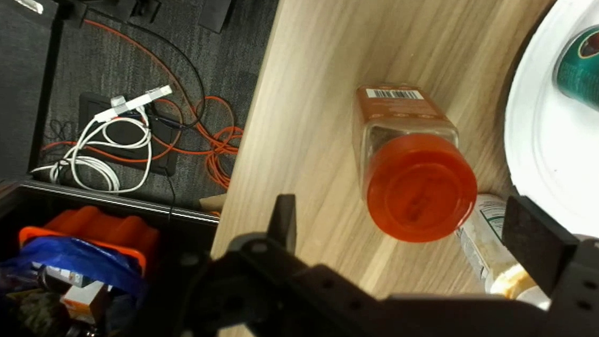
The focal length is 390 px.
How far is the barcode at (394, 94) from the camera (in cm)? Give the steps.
Real span ≈ 3.0 cm
Opposite edges: (366, 93), (421, 95)
Span in pixels = √((421 - 366)² + (95 - 93)²) = 55 px
Distance from the camera = focal length × real span / span in pixels = 390 × 3.0 / 55 = 21.3 cm
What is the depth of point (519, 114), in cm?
22.9
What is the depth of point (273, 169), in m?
0.27
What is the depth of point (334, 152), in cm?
26.3
